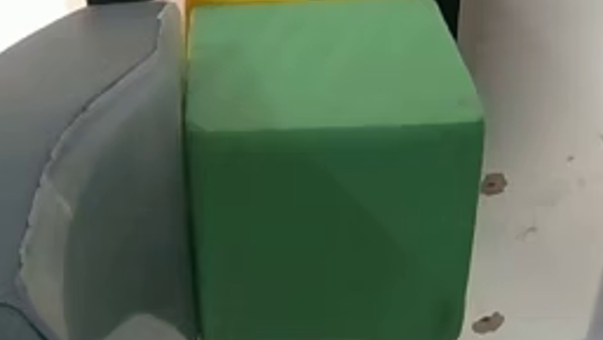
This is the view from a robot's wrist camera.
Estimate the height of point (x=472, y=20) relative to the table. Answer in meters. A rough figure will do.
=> 0.00 metres
